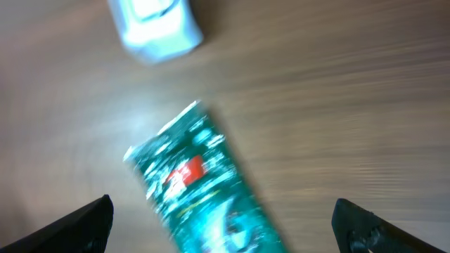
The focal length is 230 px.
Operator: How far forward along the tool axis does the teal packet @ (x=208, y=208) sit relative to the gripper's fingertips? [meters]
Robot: Estimated 0.162 m.
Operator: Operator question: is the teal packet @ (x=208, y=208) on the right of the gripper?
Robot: no
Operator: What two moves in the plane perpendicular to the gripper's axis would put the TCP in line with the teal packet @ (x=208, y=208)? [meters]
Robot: It's 0.021 m to the left and 0.159 m down.
